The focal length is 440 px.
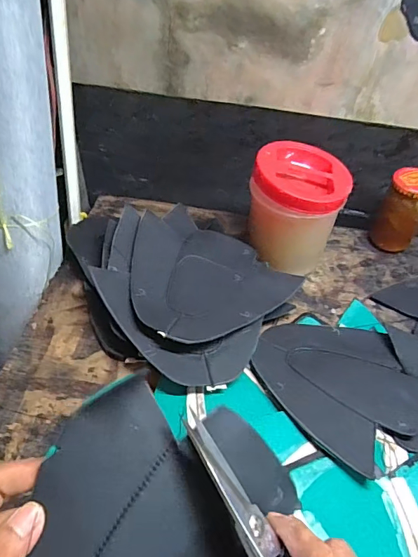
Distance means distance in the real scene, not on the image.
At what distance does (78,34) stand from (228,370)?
51.3cm

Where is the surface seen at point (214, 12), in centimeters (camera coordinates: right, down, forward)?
(0.7, -34.3, 58.7)

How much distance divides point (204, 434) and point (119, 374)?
25.5 cm

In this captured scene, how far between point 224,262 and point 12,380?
0.288m

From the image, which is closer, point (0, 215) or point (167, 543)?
point (167, 543)

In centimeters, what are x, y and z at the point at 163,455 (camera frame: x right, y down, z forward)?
(-2.7, 10.3, 24.9)

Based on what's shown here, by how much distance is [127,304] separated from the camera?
0.497 m

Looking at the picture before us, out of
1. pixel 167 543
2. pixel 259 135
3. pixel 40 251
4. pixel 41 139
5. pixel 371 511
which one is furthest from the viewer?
pixel 259 135

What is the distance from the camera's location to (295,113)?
65.8 cm

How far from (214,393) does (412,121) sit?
48.3 centimetres

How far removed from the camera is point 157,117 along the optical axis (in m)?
0.696

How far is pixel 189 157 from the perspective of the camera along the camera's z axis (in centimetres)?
73.5

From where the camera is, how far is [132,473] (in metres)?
0.240

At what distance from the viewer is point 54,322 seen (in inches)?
20.93

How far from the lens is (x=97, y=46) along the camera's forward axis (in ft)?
2.091

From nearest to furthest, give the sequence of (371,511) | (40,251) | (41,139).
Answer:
(371,511), (41,139), (40,251)

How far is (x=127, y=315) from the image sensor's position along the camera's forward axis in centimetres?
48.8

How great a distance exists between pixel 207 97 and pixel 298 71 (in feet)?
0.431

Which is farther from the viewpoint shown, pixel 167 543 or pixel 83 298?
pixel 83 298

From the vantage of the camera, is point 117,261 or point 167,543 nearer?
point 167,543

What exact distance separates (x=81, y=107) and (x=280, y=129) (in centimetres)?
31.5

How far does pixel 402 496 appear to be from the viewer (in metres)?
0.365

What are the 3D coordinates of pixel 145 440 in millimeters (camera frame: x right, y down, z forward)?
(-37, 93, 247)
